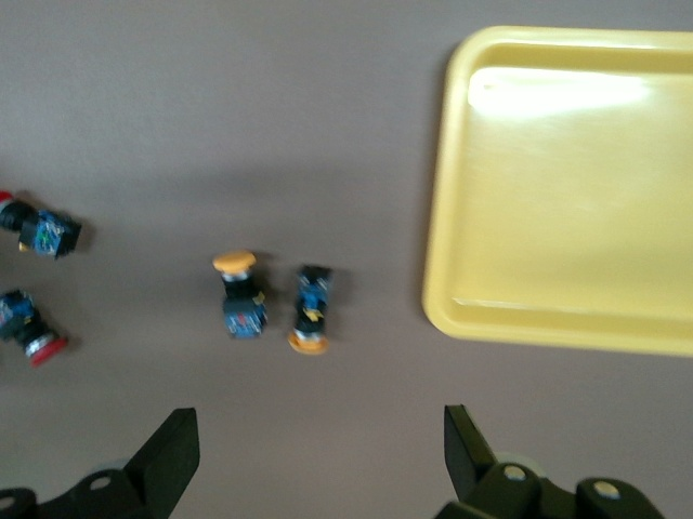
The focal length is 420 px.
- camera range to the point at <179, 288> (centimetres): 43.5
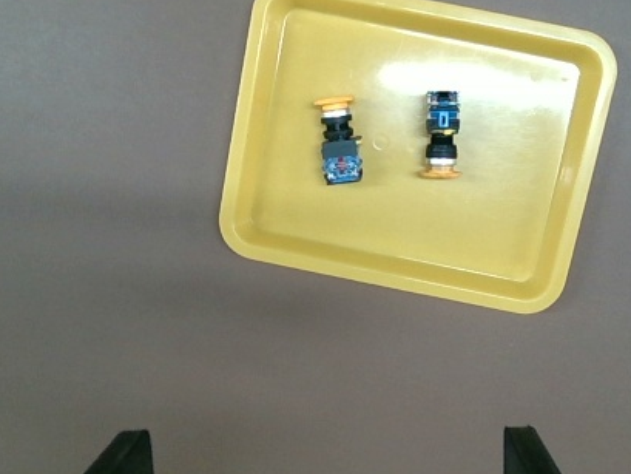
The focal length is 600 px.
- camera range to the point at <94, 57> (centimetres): 59.9
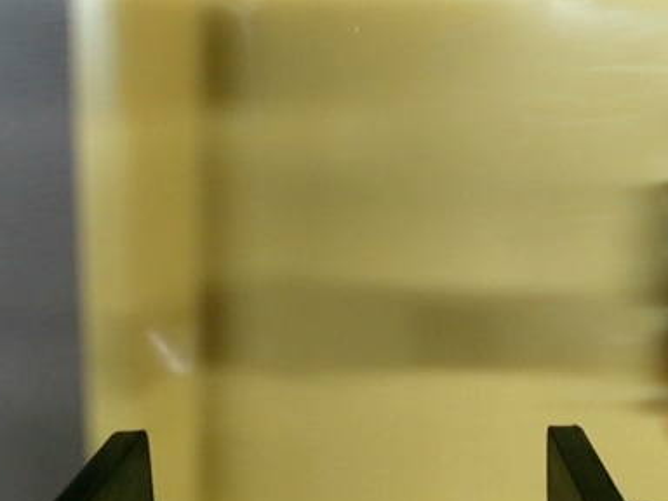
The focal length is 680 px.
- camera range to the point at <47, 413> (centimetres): 26.4
